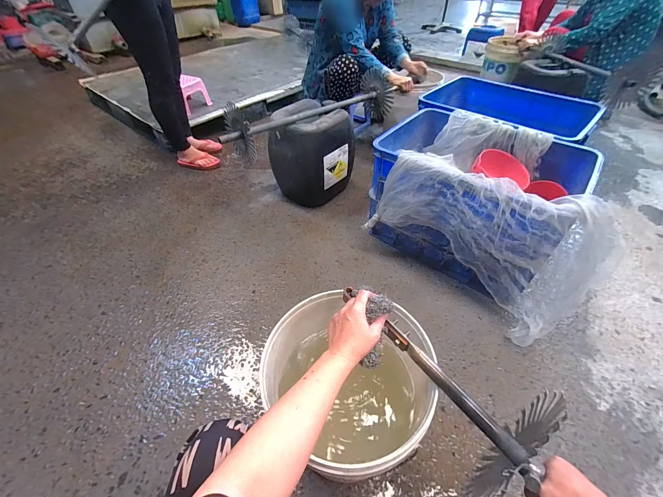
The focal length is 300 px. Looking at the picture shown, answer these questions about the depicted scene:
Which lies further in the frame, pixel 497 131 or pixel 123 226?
pixel 123 226

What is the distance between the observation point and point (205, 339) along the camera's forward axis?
0.94 meters

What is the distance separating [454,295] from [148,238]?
4.217 feet

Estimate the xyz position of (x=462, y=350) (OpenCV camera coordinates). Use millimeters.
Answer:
(396, 309, 899)

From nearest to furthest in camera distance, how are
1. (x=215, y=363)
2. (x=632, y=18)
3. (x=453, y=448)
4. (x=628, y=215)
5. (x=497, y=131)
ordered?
(x=453, y=448) → (x=215, y=363) → (x=497, y=131) → (x=628, y=215) → (x=632, y=18)

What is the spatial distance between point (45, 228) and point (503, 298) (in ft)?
6.32

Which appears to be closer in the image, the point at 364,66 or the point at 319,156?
the point at 319,156

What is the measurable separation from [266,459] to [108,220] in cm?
152.5

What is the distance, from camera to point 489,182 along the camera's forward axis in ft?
2.66

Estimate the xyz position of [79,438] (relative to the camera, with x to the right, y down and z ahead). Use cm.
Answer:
(-64.0, 48.3, 75.4)

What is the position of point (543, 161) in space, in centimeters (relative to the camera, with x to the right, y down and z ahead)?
(74.2, -30.4, 104.0)

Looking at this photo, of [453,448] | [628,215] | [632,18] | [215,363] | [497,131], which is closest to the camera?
[453,448]

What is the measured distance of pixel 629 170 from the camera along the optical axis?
1.58 metres

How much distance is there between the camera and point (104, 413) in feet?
2.61

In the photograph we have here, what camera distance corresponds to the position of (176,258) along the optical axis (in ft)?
3.93

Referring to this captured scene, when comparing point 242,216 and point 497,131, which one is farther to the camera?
point 242,216

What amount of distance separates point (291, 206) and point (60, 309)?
3.107ft

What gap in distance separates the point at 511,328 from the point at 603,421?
289 millimetres

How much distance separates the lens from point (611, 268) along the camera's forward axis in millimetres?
1057

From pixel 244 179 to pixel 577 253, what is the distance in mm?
1461

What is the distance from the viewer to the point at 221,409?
0.80 meters

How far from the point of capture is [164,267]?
45.62 inches

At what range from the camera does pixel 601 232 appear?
2.407 ft
